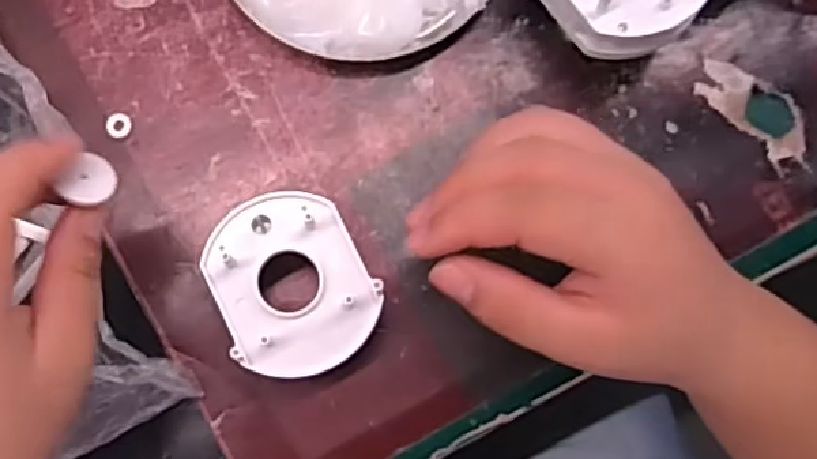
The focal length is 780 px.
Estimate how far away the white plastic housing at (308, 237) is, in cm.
31.5
